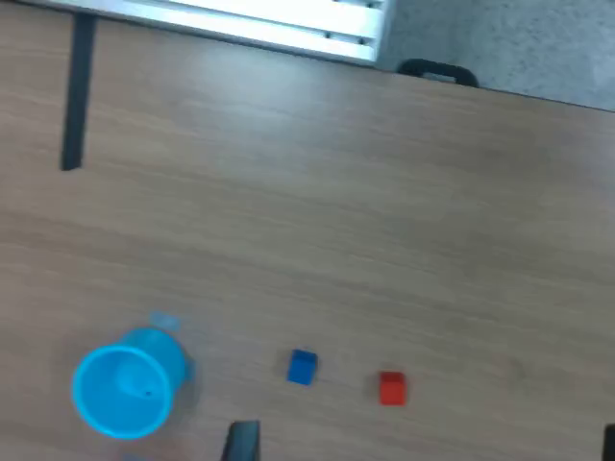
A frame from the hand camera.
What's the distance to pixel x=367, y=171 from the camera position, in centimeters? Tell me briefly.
The depth of pixel x=367, y=171 is 58.2 centimeters.
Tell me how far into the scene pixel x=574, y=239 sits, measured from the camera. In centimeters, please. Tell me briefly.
The camera is separated from pixel x=574, y=239 by 57.5 centimeters.
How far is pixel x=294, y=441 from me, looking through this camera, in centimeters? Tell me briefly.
In this image, the depth of pixel x=294, y=441 is roughly 65.3 centimeters.
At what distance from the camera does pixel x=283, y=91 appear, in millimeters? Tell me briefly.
The distance from the camera to pixel x=283, y=91 is 575 millimeters.
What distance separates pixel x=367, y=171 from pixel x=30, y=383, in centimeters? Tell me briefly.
The straight-line distance between pixel x=367, y=171 and pixel x=30, y=383 is 44.9 centimeters.
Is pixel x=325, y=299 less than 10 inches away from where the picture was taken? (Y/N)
N
